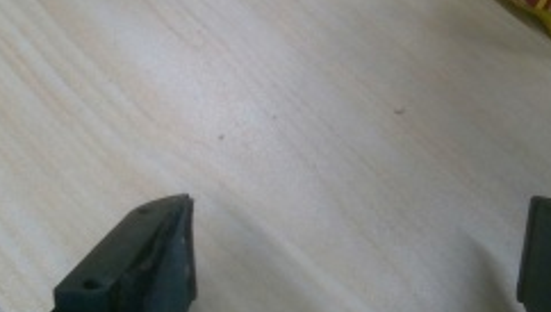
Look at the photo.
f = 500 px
distance from camera to the spot at column 221, row 67 (cm):
13.7
straight-line distance the spot at column 23, row 299 to the spot at column 417, row 153 (cm):
9.9
the spot at column 221, row 67 to the spot at column 251, row 26 dist (cm):
1.6
measured depth of the spot at column 251, row 26 (cm):
14.3
distance camera to the spot at column 319, row 269 (cm):
11.3
camera depth of the spot at column 23, row 299 (cm):
11.4
Distance (the spot at column 376, row 112, the spot at column 133, row 37) (cm):
7.1
